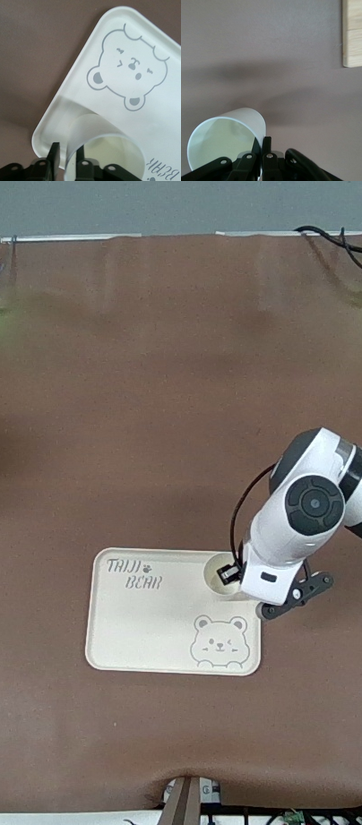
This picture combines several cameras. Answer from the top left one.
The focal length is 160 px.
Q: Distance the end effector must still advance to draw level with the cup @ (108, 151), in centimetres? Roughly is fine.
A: Roughly 4 cm
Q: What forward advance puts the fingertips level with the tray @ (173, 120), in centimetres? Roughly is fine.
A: Roughly 7 cm
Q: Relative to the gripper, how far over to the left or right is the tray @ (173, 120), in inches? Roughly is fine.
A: Right by 6 in
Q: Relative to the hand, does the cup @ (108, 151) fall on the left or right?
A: Right
